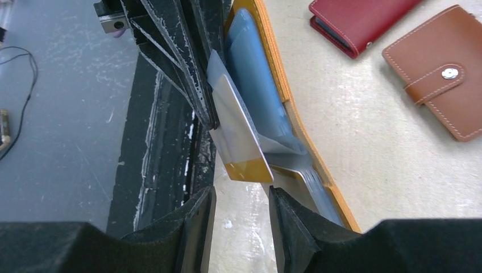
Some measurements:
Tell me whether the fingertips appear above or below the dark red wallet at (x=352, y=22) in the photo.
below
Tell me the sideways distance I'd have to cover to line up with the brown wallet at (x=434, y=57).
right: 16.7 cm
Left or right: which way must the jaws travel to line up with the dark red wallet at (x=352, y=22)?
right
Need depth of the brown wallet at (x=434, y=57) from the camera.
21.0 cm
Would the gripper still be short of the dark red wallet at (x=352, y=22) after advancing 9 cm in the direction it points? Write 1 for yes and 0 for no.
1
